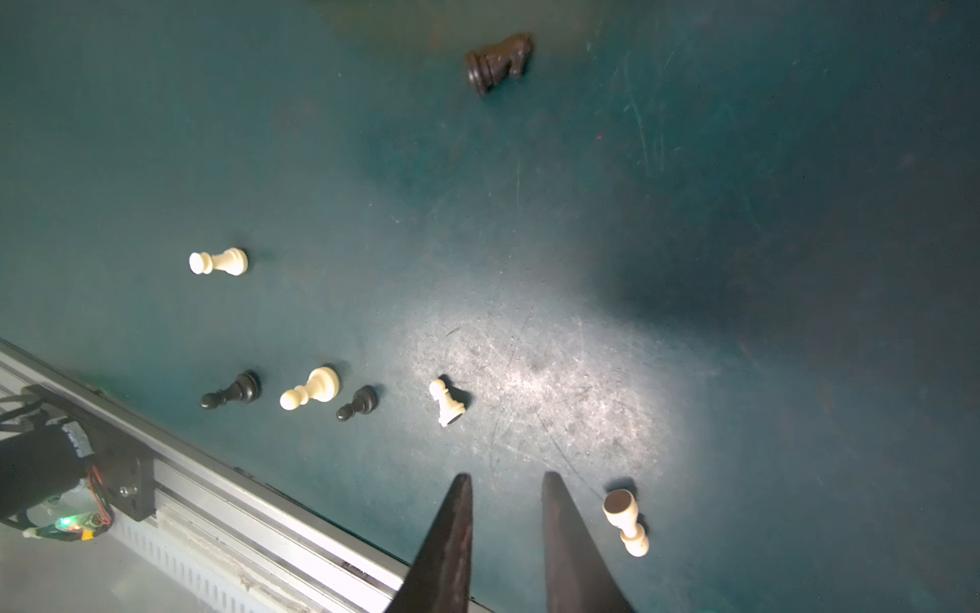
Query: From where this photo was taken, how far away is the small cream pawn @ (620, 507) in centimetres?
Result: 17 cm.
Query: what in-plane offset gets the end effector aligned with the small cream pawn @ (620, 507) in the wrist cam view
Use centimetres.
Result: Go 6 cm right and 7 cm down.
